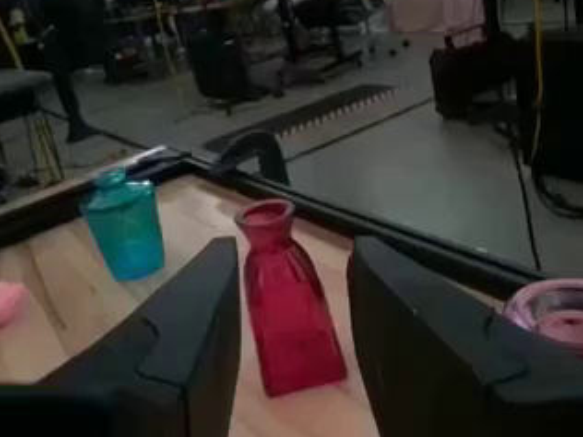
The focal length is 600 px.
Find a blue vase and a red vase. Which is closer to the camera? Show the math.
Blue vase: pixel (118, 211), depth ≈ 53.8 cm
Red vase: pixel (299, 353), depth ≈ 35.6 cm
Compare the depths: 35.6 < 53.8
Answer: red vase
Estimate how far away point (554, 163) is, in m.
2.309
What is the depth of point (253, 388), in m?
0.374
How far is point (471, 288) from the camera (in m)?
0.417
